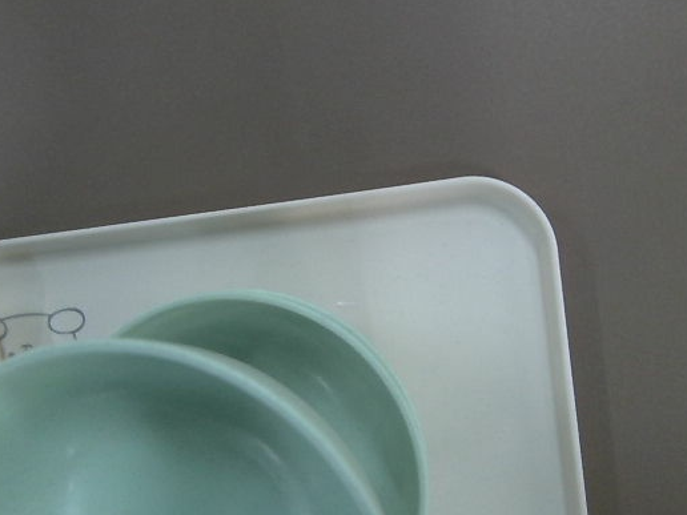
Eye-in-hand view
In this image, the depth of pixel (x=408, y=109) is roughly 27 centimetres.
Pixel (x=265, y=453) has a depth from the camera of 21 centimetres.
From where the picture was taken, pixel (x=256, y=185) is about 28 centimetres away.
Pixel (x=342, y=115) appears at a camera distance of 27 centimetres.
The distance from the camera to pixel (x=547, y=371) is 26 centimetres.
